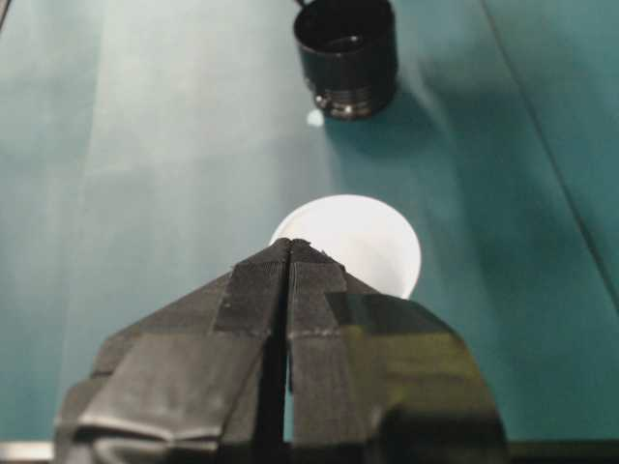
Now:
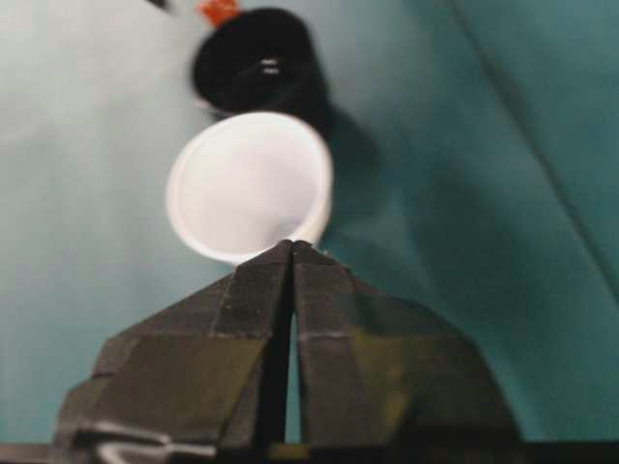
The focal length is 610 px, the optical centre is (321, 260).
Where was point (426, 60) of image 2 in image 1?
[515, 181]
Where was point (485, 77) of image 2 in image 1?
[568, 207]
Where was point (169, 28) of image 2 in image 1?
[279, 104]
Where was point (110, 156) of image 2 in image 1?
[202, 206]
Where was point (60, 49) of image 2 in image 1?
[175, 103]
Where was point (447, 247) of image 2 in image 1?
[511, 358]
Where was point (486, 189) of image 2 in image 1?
[556, 311]
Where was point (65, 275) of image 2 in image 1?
[137, 306]
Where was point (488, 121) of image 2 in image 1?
[567, 248]
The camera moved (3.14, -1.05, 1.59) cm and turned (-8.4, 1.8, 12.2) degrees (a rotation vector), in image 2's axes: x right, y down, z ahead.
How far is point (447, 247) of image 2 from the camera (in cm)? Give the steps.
Match in image 1: (511, 358)
Lens distortion: small
With the camera's turn undone = (511, 358) rotated by (8.4, -1.8, -12.2) degrees = (496, 228)
Shift in x = 496 − 447 = 49 px
Pixels from centre = 496 − 321 = 175 px
Depth = (focal length × move right − pixels from centre × move ahead) / shift = (610 × 3.14 − 175 × 1.59) / 49 = (1915.4 − 278.25) / 49 = 1637.15 / 49 = 33.4 cm
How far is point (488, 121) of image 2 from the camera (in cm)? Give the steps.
Match in image 1: (567, 248)
Lens distortion: small
With the camera's turn undone = (567, 248) rotated by (8.4, -1.8, -12.2) degrees = (532, 108)
Shift in x = 532 − 488 = 44 px
Pixels from centre = 532 − 321 = 211 px
Depth = (focal length × move right − pixels from centre × move ahead) / shift = (610 × 3.14 − 211 × 1.59) / 44 = (1915.4 − 335.49) / 44 = 1579.91 / 44 = 35.9 cm
